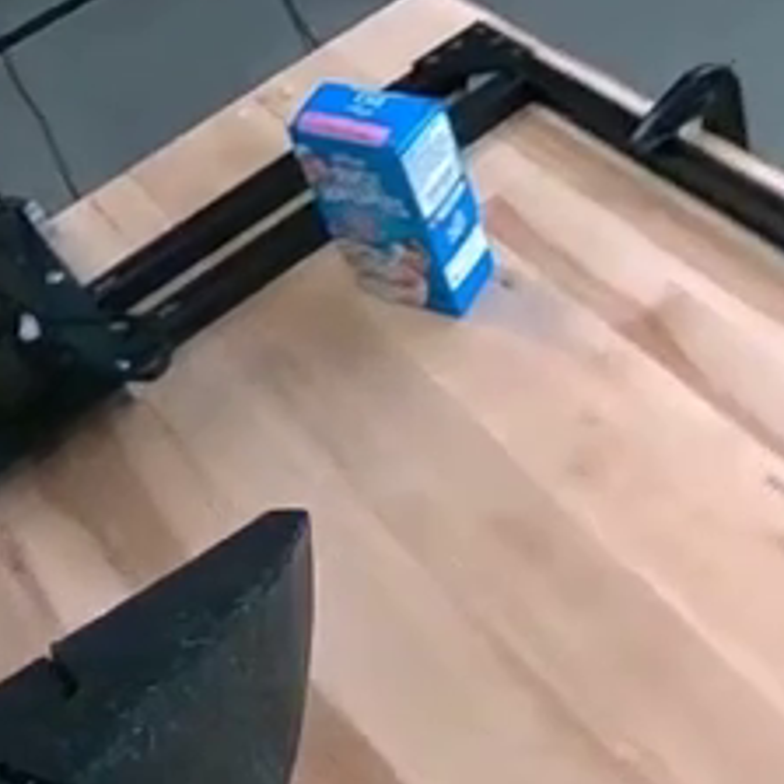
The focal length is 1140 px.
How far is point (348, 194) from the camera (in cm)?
60.0
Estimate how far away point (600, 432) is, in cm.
56.8
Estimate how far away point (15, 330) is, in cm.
63.9
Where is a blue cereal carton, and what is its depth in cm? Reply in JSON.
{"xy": [376, 148], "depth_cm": 56.0}
